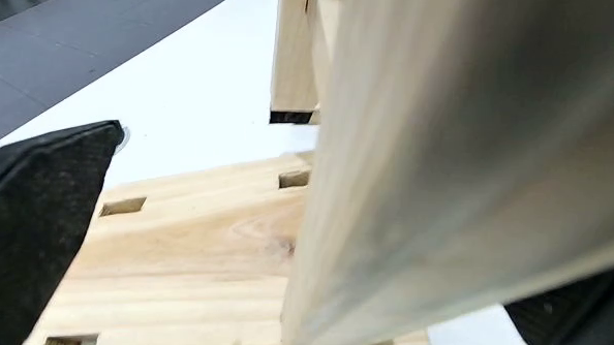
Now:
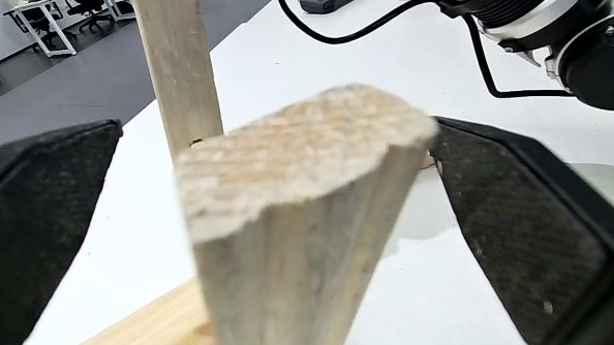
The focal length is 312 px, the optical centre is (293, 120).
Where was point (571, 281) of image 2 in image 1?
on the gripper
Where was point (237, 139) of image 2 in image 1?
moved
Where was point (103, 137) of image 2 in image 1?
on the gripper
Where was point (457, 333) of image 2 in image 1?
hidden
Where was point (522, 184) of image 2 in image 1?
on the gripper
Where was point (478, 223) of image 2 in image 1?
on the gripper
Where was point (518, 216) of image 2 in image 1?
on the gripper
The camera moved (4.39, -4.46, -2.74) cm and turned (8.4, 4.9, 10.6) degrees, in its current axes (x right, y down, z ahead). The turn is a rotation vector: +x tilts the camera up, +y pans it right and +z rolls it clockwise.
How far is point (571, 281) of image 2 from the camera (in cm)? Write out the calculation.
Same point in image 1: it moves with the camera, so can't triangulate
Depth ≈ 5.5 cm
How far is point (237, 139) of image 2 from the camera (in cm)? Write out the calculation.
Same point in image 1: it moved, so can't triangulate
Depth ≈ 7.4 cm
